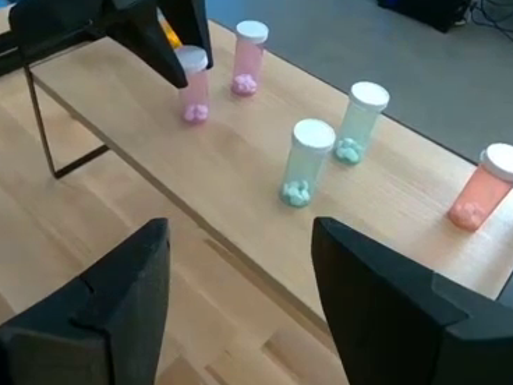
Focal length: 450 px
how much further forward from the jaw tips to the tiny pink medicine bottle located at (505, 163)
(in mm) 161 mm
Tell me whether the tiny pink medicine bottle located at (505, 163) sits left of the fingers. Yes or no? No
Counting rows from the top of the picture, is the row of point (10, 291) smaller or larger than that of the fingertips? Larger
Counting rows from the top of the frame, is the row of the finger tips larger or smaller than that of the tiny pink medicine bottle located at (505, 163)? Larger
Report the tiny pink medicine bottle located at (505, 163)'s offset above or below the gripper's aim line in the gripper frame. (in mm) 45 mm down
